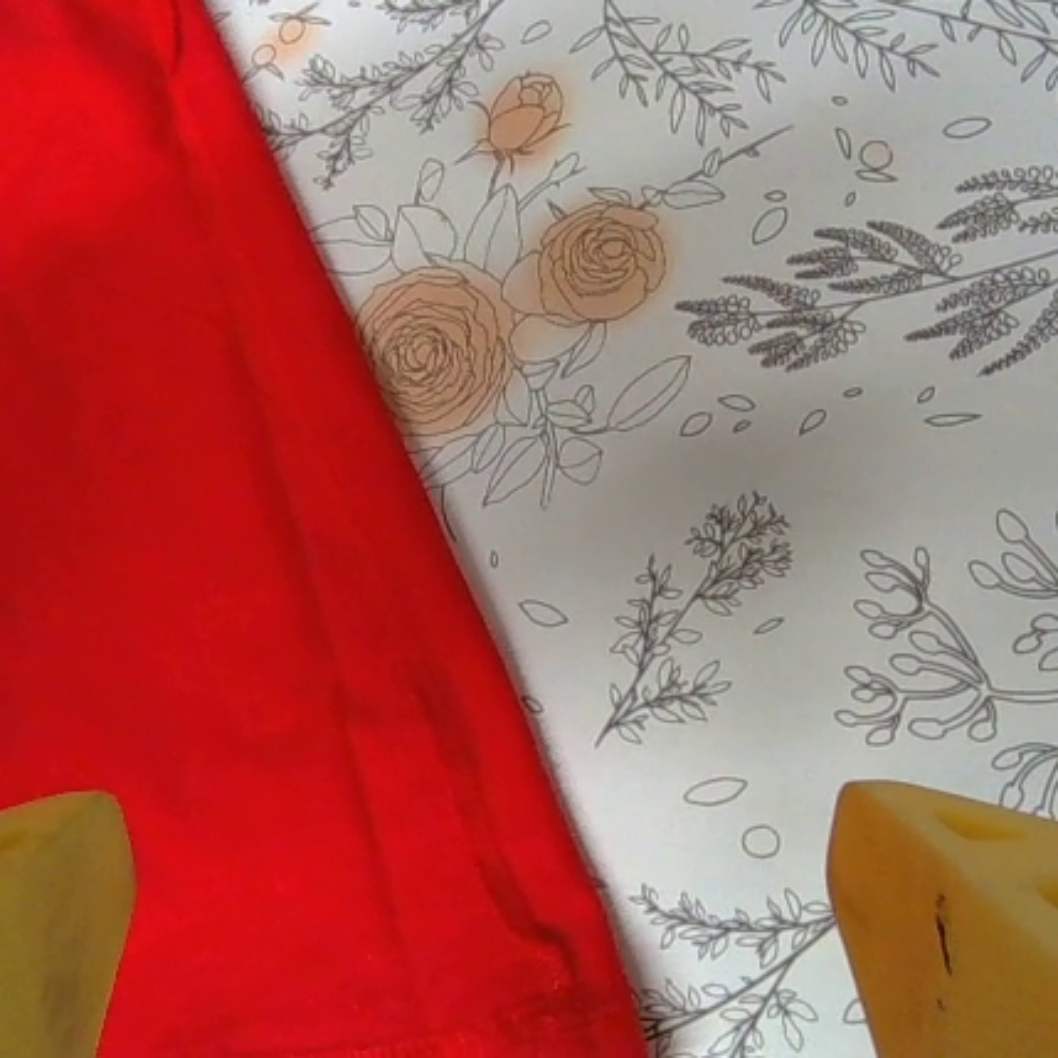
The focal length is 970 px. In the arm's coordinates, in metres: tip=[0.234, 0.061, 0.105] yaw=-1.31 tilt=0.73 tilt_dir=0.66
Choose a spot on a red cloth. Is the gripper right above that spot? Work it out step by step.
Red cloth: at (53, 504)
Spot straight below the gripper: (642, 760)
Offset right in the image: about -0.136 m
Offset up in the image: about 0.058 m
Image right, in the arm's axes = (cos(yaw), sin(yaw)) = (cos(-1.31), sin(-1.31)) = (0.258, -0.966)
Image up, in the arm's axes = (-sin(yaw), cos(yaw)) = (0.966, 0.258)
Move = offset right * image right + offset up * image up = -0.136 * (0.258, -0.966) + 0.058 * (0.966, 0.258) = (0.021, 0.146) m
New position = tip + move = (0.234, 0.061) + (0.021, 0.146) = (0.255, 0.207) m
Length of the move = sqrt(0.021^2 + 0.146^2) = 0.148 m
Lined up (within 0.02 m)? 0.148 >= 0.02, so no
